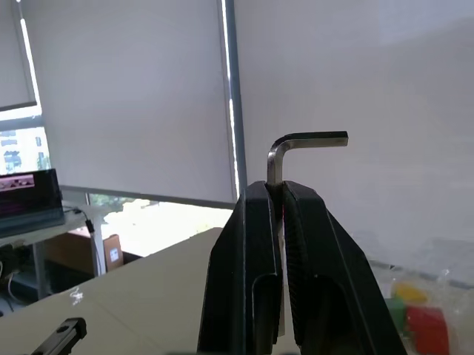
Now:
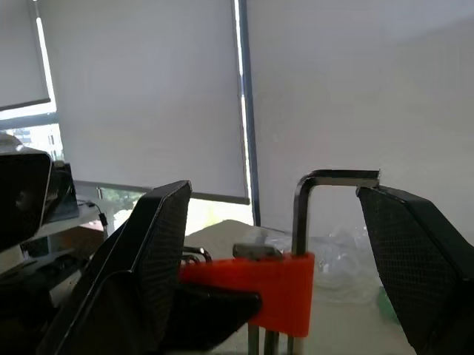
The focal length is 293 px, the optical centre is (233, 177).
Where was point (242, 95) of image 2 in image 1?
[230, 100]
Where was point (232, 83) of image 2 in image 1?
[219, 88]
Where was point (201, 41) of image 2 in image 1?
[188, 45]
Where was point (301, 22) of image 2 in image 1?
[287, 28]
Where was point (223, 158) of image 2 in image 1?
[211, 163]
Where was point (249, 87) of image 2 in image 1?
[237, 92]
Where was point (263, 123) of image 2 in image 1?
[250, 128]
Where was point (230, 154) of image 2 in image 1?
[218, 159]
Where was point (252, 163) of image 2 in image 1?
[241, 168]
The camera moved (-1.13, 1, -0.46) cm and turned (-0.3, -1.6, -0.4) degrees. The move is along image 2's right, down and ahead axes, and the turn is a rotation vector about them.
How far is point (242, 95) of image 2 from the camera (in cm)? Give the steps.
Match in image 1: (230, 100)
Lens distortion: small
Corrected for the turn = (230, 100) rotated by (0.3, 1.6, 0.4) degrees = (239, 98)
Disparity in x = 239 - 242 = -3 px, too small to triangulate
Depth ≈ 83.2 cm
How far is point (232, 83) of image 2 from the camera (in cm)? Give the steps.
Match in image 1: (219, 88)
Lens distortion: small
Corrected for the turn = (219, 88) rotated by (0.3, 1.6, 0.4) degrees = (228, 86)
Disparity in x = 228 - 232 = -4 px, too small to triangulate
Depth ≈ 84.5 cm
